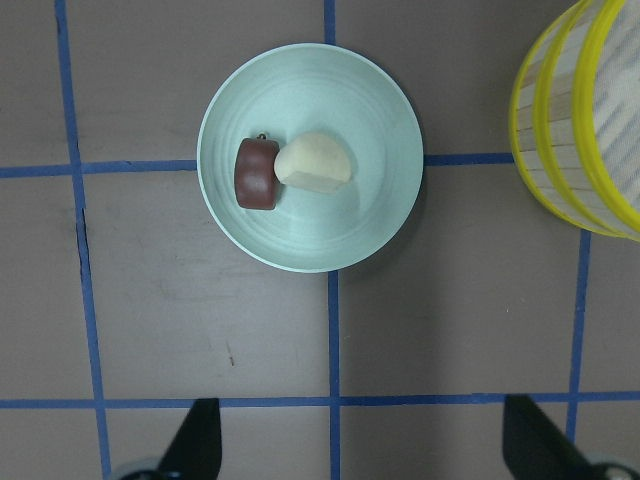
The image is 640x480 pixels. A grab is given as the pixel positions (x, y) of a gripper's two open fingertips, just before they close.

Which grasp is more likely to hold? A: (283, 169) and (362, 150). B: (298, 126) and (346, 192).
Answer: B

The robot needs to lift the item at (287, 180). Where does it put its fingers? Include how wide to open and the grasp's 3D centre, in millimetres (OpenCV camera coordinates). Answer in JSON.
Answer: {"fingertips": [[313, 203], [315, 121]], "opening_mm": 71, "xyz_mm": [-9, -67, 405]}

